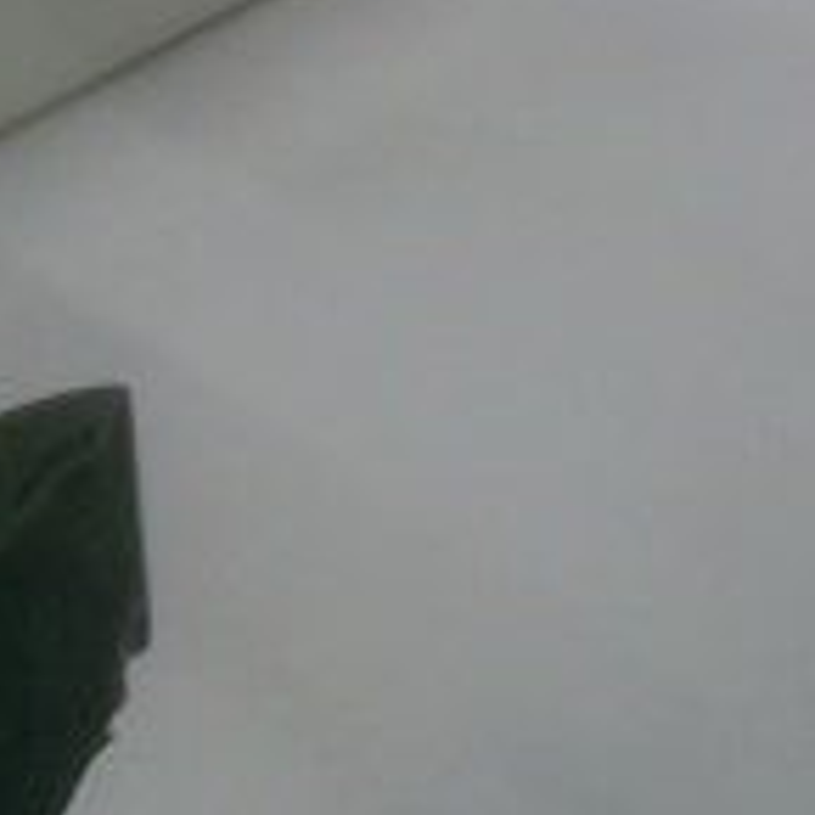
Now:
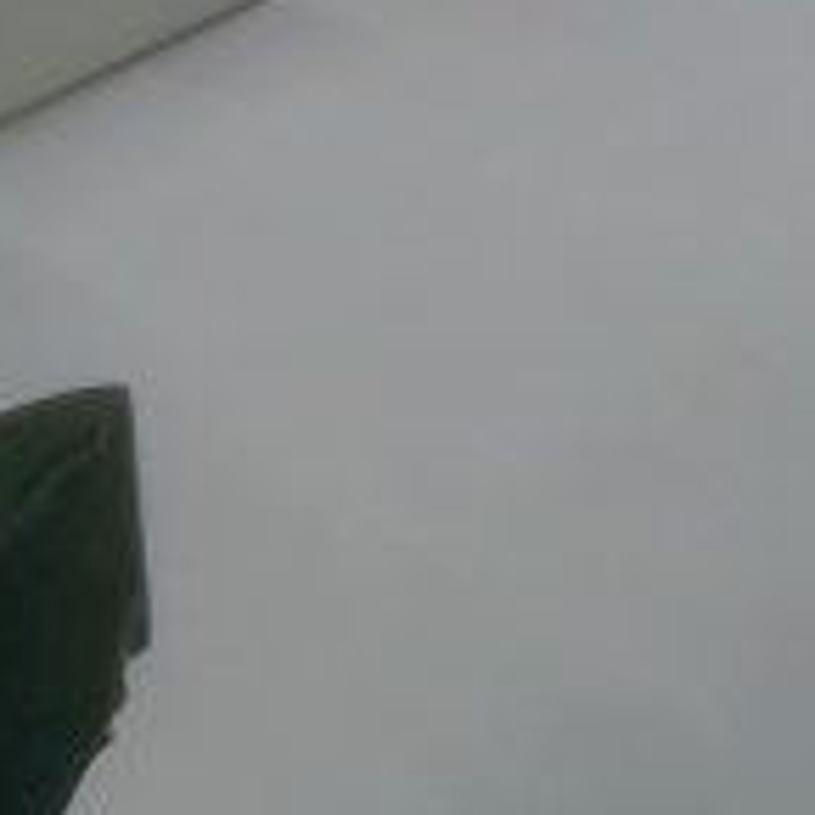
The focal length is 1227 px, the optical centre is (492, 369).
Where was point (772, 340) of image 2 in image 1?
out of view
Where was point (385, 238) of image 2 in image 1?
[478, 210]
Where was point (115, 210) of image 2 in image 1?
[197, 182]
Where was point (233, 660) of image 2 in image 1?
[343, 661]
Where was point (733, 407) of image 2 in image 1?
out of view
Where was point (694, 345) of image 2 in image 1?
[811, 324]
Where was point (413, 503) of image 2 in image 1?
[522, 493]
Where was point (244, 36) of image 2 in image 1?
out of view
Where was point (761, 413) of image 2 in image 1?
out of view
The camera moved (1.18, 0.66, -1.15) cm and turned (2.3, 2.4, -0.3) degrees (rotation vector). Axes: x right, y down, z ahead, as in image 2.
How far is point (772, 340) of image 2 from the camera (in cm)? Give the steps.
Same point in image 1: out of view, so can't triangulate
Depth ≈ 27.4 cm
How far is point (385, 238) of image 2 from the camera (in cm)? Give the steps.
Same point in image 1: (478, 210)
Lens distortion: small
With the camera's turn undone = (478, 210) rotated by (-2.3, -2.4, 0.3) degrees = (427, 259)
Parallax in x = 427 - 385 = 42 px
Pixels from centre = 427 - 492 = -65 px
Depth = (focal length * move right - pixels from centre * move ahead) / parallax = (1227 * 1.18 - (-65) * (-1.15)) / 42 = (1447.86 - 74.75) / 42 = 1373.11 / 42 = 32.7 cm
